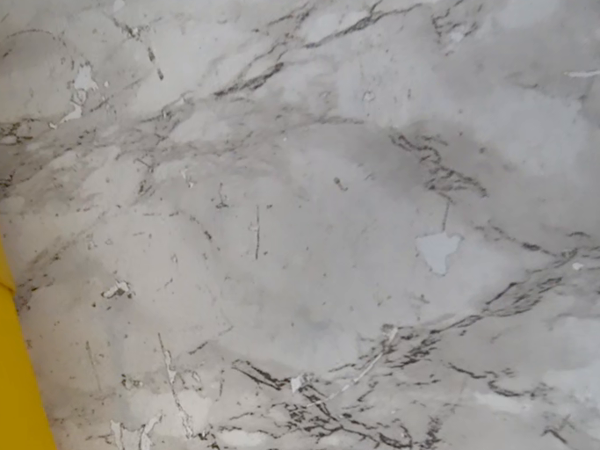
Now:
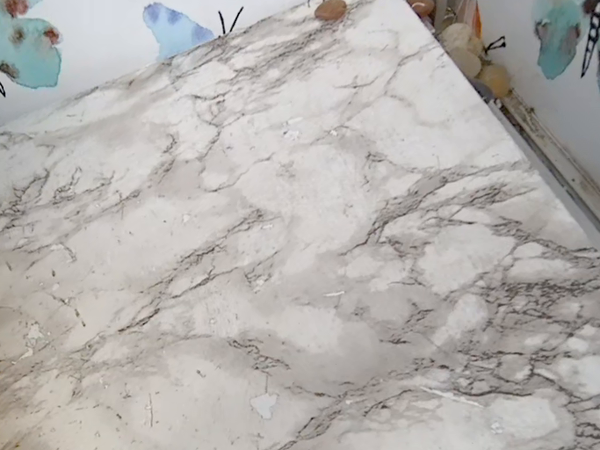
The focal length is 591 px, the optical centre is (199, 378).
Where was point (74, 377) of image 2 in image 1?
[142, 162]
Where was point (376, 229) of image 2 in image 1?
out of view
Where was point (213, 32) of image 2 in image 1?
out of view
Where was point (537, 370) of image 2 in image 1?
out of view
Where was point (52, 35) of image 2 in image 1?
out of view
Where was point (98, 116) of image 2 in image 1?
out of view
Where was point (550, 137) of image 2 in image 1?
out of view
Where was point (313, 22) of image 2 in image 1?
out of view
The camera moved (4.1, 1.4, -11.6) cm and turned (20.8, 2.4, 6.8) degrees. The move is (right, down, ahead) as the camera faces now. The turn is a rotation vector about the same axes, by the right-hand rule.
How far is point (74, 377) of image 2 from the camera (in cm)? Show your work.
Same point in image 1: (142, 162)
Lens distortion: small, but non-square pixels can throw off triangulation
Depth by eye: about 37.9 cm
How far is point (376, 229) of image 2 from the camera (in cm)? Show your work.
Same point in image 1: out of view, so can't triangulate
Depth by eye: about 38.3 cm
